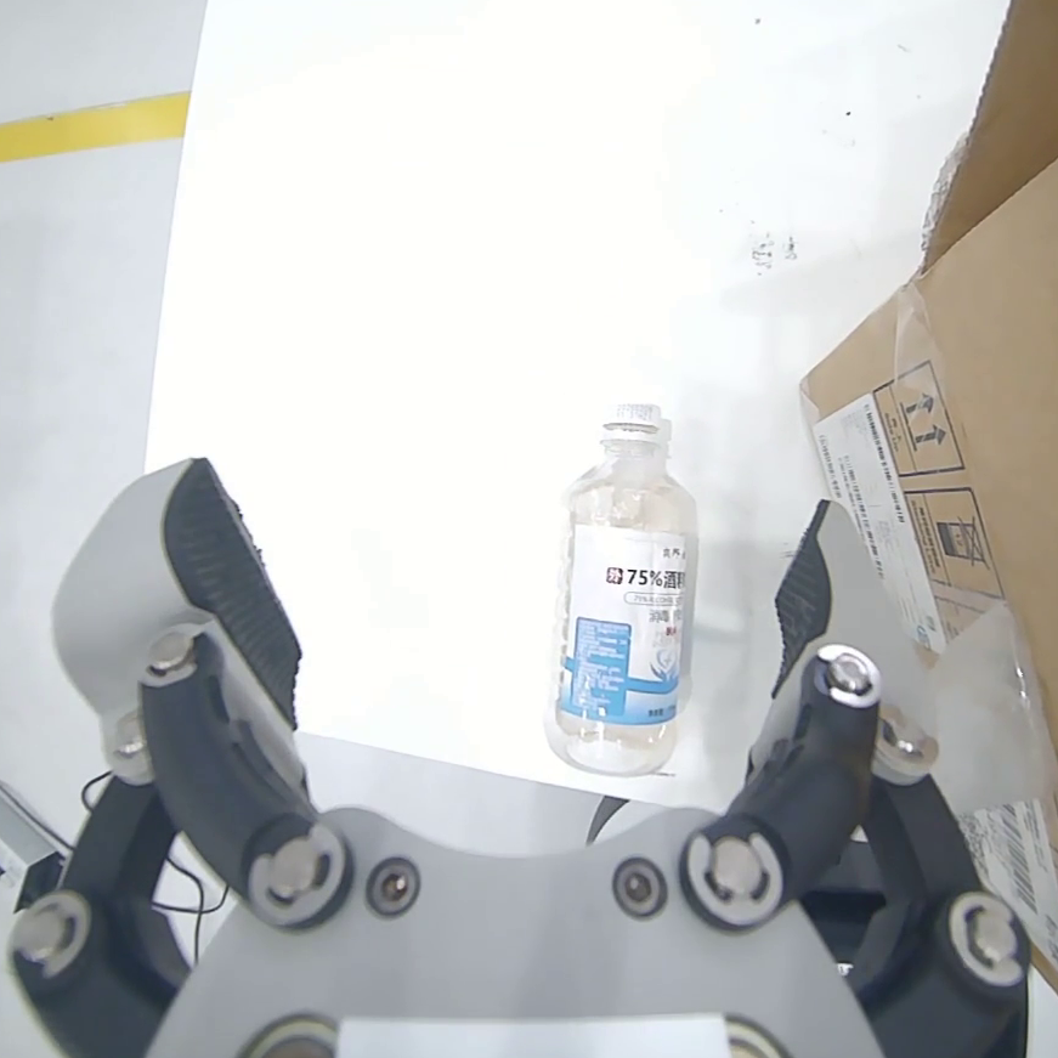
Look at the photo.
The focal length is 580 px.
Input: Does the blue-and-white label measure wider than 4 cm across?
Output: Yes
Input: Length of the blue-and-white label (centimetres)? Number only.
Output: 9.0
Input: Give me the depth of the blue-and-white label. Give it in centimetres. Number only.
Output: 26.8
